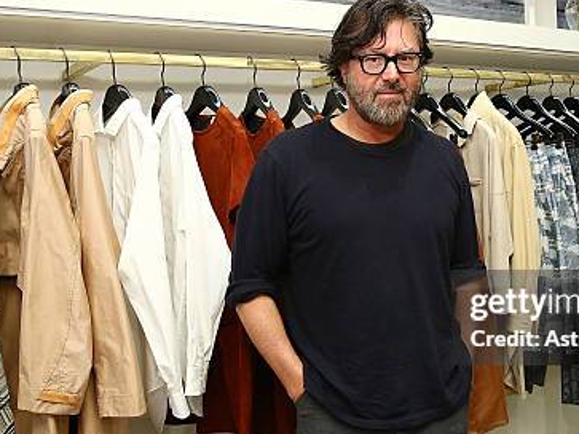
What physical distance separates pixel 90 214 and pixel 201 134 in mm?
378

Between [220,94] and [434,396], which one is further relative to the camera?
[220,94]

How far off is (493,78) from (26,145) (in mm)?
1403

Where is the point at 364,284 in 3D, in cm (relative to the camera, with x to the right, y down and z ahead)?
(15, 13, 155)

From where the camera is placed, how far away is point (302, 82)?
7.93 feet

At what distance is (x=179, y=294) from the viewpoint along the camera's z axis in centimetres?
177

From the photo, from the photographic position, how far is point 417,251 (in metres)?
1.57

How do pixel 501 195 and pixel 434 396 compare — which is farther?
pixel 501 195

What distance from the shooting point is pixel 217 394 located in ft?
6.22

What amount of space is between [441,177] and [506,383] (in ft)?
2.79

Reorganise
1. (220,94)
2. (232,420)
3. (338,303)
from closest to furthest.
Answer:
(338,303)
(232,420)
(220,94)

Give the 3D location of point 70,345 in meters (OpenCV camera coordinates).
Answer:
(-0.42, 0.25, 1.59)

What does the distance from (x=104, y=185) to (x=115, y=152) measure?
0.25 ft

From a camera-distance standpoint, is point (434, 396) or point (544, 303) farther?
point (544, 303)

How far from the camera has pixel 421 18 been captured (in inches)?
62.6

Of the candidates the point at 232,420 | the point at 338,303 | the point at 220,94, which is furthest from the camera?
the point at 220,94

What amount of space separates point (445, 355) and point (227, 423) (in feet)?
1.90

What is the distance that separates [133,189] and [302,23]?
575 mm

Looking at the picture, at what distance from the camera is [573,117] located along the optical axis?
2.45m

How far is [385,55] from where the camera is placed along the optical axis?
154cm

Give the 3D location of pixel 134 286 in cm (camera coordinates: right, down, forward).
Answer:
(-32, 14, 169)

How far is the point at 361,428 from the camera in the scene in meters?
1.54

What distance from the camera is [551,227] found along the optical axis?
227 cm
